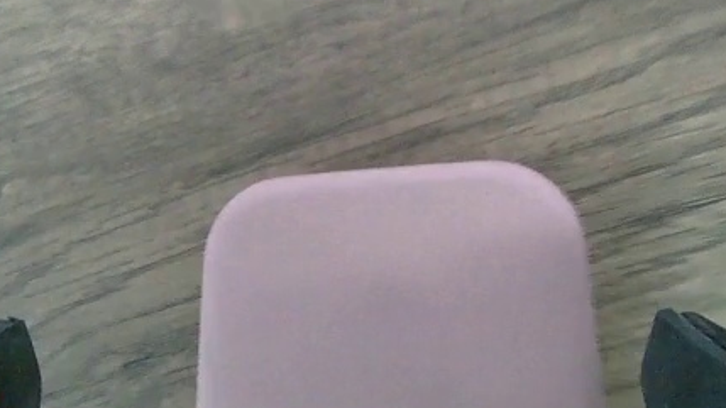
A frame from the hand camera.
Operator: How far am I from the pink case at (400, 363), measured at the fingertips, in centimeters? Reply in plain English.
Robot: Straight-line range from the fingertips to the pink case at (400, 363): 1.7cm.
